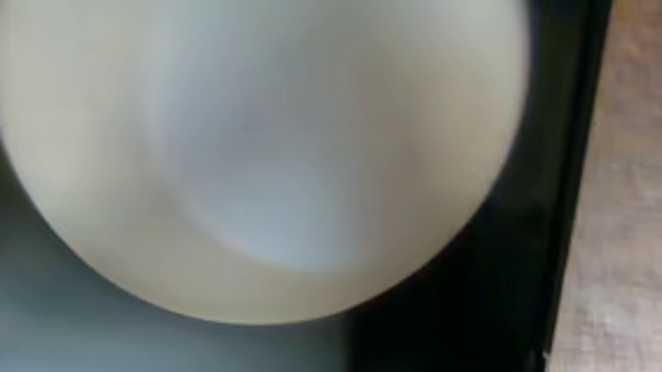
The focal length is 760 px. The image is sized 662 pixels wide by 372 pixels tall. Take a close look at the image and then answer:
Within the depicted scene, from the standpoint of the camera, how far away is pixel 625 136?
0.342ft

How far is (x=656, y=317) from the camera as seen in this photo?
11.5 centimetres

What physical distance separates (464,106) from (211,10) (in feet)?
0.099

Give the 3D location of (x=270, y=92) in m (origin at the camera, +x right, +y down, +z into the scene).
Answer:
(-0.007, -0.010, 0.084)

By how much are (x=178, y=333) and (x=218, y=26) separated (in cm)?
3.7

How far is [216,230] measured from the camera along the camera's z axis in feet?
0.288

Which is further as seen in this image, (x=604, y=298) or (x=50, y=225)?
(x=604, y=298)

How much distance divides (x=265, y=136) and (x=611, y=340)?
0.064m

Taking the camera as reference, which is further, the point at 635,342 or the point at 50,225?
the point at 635,342

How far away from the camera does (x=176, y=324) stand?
0.091 meters

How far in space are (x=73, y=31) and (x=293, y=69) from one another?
0.080ft

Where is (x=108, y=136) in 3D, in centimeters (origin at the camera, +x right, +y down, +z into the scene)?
(-2.5, -0.6, 8.4)

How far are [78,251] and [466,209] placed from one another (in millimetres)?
46

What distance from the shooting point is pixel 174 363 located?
0.304 feet

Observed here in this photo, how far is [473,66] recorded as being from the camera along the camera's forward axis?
0.286ft

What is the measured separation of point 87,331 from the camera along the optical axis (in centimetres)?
9.1

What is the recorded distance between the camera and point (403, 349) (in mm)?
95

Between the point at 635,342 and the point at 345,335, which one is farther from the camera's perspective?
the point at 635,342

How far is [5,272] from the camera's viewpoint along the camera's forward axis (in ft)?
0.289

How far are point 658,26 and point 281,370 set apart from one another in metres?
0.063

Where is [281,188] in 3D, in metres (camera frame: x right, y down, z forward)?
(-0.006, 0.000, 0.087)
